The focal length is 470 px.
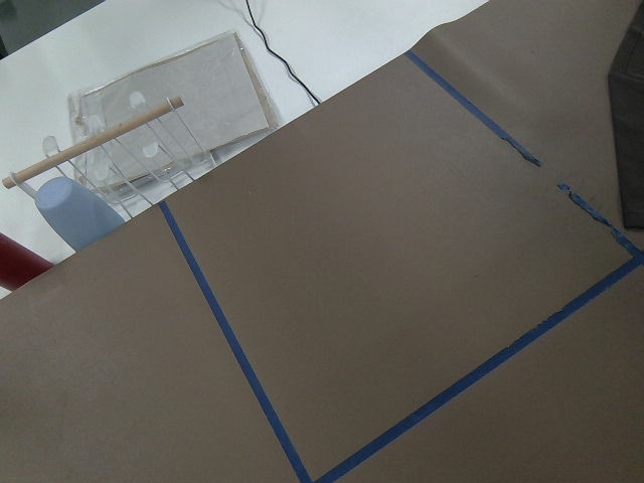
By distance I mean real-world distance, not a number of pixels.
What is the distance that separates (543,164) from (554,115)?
0.076m

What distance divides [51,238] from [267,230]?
0.403 metres

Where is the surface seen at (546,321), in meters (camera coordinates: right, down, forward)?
(0.224, 0.077, 0.467)

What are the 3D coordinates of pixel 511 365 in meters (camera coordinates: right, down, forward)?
(0.184, 0.118, 0.455)

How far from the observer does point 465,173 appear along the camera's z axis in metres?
0.560

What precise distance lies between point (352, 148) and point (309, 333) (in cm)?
24.9

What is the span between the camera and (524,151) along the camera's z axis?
1.829 ft

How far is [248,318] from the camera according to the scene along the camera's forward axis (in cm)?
52.8

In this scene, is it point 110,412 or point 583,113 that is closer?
point 110,412

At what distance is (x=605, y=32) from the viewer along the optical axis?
0.616 m

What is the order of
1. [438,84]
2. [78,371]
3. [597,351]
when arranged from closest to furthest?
[597,351] → [78,371] → [438,84]

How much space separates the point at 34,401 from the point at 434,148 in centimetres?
55.7

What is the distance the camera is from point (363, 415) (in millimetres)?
460

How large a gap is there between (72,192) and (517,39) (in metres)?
0.623

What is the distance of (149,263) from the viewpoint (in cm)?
58.5

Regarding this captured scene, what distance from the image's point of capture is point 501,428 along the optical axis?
0.432 metres

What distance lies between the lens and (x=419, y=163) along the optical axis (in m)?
0.578

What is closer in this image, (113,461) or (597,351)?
(597,351)

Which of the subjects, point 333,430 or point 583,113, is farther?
point 583,113

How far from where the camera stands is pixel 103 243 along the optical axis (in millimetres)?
614

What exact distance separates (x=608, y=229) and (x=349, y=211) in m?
0.281

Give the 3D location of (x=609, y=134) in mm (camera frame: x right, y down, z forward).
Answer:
(336, -129, 547)

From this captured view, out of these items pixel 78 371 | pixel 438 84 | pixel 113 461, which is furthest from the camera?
pixel 438 84
